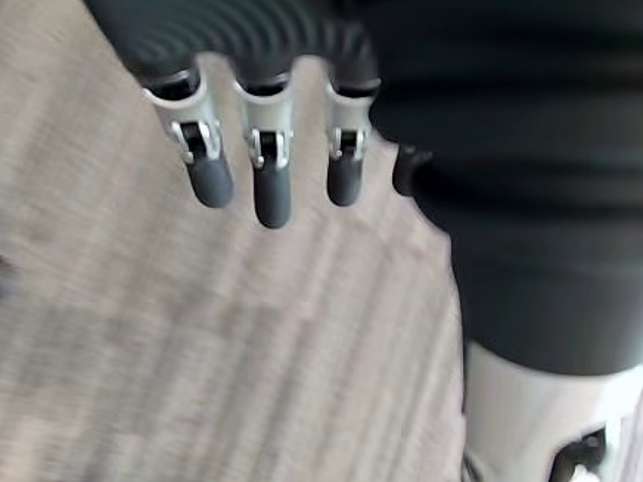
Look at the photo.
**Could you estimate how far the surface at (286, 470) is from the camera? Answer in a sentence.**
The range from the camera to the surface at (286, 470) is 25.5 inches.

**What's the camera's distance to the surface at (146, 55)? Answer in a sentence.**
From the look of it, the surface at (146, 55) is 3.7 inches from the camera.

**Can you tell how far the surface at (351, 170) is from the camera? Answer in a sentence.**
Seen from the camera, the surface at (351, 170) lies at a depth of 6.8 inches.

